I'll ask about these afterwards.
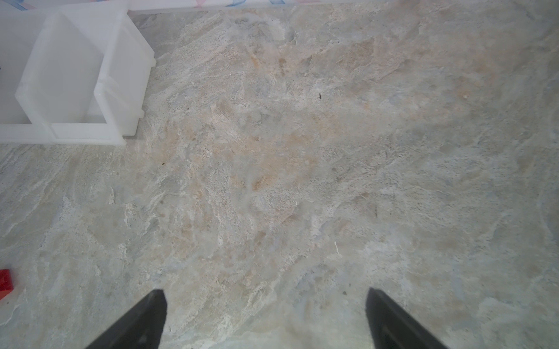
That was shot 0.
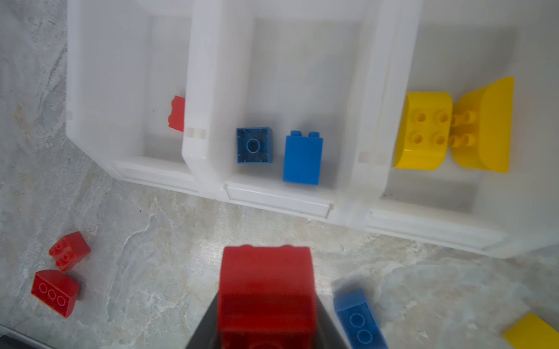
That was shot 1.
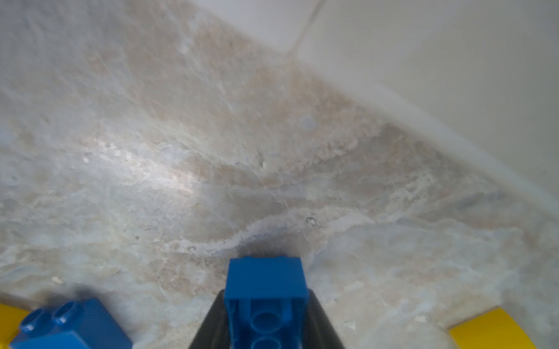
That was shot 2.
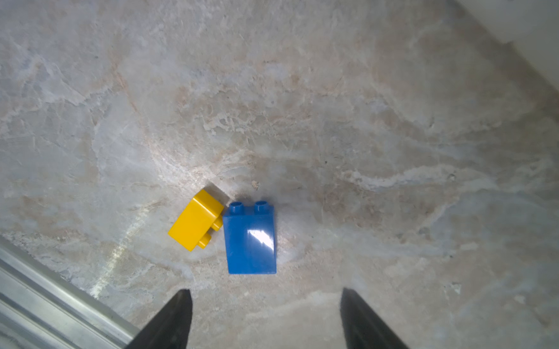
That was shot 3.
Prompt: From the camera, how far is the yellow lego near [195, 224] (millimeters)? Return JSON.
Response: {"answer_mm": 130}

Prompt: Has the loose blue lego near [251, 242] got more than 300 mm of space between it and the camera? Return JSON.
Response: {"answer": false}

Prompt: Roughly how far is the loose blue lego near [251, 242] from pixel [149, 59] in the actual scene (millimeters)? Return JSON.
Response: {"answer_mm": 121}

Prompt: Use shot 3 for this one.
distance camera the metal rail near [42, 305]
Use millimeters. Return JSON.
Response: {"answer_mm": 164}

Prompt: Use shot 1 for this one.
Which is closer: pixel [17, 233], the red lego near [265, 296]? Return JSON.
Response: {"answer": "red lego near [265, 296]"}

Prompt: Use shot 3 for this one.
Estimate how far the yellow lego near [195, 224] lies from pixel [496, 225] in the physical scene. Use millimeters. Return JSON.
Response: {"answer_mm": 190}

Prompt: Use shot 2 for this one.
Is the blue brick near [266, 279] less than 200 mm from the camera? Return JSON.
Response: {"answer": true}

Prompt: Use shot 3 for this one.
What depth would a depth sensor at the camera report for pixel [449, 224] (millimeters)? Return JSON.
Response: {"answer_mm": 143}

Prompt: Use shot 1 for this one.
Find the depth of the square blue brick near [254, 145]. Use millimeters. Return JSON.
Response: {"answer_mm": 202}

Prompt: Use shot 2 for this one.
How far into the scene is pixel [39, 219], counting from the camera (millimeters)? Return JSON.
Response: {"answer_mm": 82}

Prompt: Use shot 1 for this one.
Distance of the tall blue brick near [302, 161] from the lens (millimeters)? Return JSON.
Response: {"answer_mm": 186}

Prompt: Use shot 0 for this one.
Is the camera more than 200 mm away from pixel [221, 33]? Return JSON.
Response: {"answer": true}

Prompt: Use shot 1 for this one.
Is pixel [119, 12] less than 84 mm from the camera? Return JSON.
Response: {"answer": false}

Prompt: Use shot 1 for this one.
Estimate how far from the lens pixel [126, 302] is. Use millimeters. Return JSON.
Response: {"answer_mm": 270}

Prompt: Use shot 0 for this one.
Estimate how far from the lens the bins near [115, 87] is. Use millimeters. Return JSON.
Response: {"answer_mm": 283}

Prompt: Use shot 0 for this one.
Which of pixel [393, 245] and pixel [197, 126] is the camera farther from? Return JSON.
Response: {"answer": "pixel [197, 126]"}

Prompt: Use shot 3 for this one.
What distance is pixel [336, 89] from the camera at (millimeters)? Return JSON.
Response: {"answer_mm": 128}

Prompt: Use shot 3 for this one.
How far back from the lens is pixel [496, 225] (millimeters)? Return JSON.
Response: {"answer_mm": 143}

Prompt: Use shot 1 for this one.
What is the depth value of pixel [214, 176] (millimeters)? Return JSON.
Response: {"answer_mm": 171}

